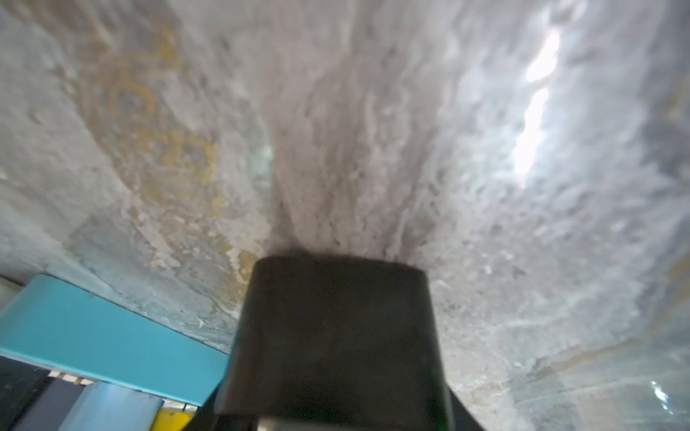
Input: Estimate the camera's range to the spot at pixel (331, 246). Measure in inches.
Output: It's 2.5 inches away.
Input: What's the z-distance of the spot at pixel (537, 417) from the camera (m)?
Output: Somewhere near 0.158 metres.
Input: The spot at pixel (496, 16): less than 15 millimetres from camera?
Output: No
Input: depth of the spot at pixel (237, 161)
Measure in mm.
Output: Roughly 48 millimetres from the viewpoint.
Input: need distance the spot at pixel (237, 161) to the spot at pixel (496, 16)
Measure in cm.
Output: 4.4 centimetres
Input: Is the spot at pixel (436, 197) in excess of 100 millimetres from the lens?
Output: No
